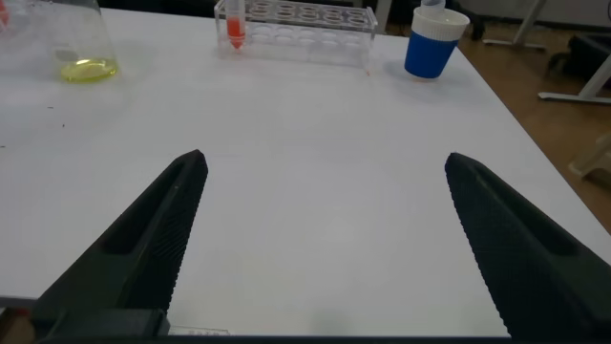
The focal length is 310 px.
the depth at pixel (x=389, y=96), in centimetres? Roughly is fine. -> About 44 centimetres from the camera.
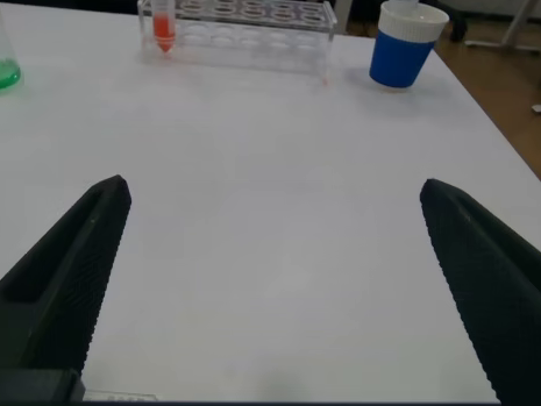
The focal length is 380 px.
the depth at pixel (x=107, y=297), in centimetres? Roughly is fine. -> About 24 centimetres from the camera.
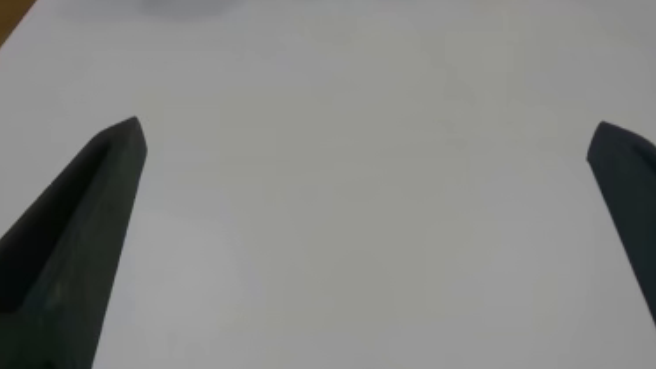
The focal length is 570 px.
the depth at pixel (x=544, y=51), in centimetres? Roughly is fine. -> About 40 centimetres from the camera.
